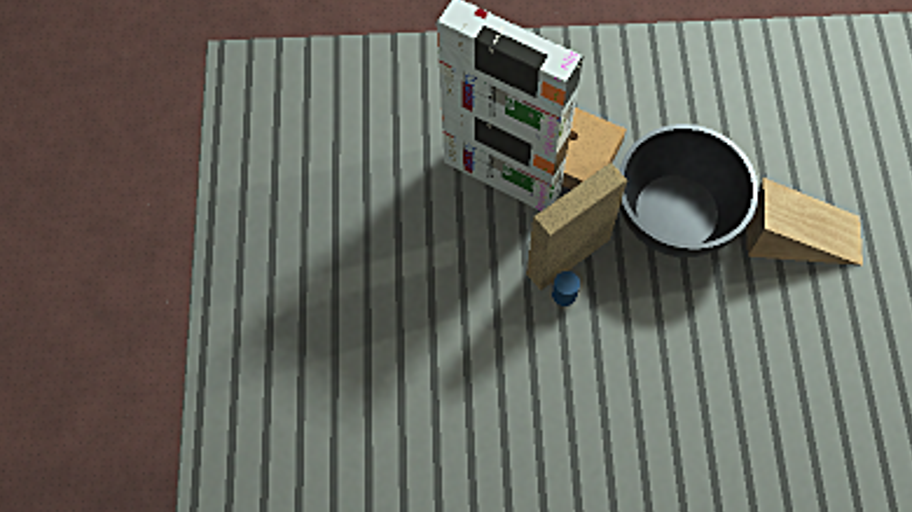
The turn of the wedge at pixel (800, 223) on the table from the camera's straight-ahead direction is 82°.
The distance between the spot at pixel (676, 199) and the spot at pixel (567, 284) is 13 centimeters.
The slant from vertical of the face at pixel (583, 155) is 90°.
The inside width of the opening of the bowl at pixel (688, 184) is 10 centimeters.
